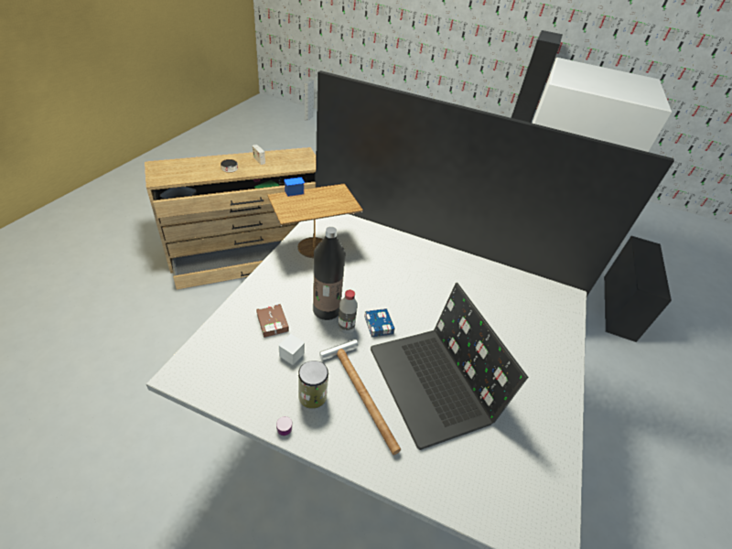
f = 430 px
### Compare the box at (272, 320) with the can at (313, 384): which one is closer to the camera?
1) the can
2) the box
1) the can

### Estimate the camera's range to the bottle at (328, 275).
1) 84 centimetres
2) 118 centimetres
2) 118 centimetres

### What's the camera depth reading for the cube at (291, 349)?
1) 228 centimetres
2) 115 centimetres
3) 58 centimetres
2) 115 centimetres

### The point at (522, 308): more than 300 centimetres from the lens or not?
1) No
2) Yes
1) No

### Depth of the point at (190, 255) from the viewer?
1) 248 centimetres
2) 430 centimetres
1) 248 centimetres

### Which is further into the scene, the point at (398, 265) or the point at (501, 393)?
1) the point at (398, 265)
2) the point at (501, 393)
1) the point at (398, 265)

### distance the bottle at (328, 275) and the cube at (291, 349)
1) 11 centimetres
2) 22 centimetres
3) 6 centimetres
2) 22 centimetres

